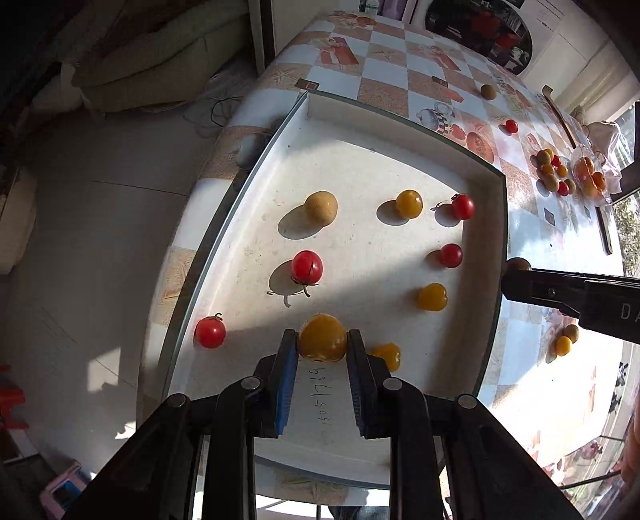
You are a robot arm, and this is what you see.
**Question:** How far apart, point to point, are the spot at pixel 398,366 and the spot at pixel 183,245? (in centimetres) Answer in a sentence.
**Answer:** Measured point to point, the spot at pixel 398,366 and the spot at pixel 183,245 are 19.0 centimetres apart.

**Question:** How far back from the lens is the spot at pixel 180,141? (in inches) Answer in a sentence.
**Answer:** Looking through the camera, the spot at pixel 180,141 is about 33.0 inches away.

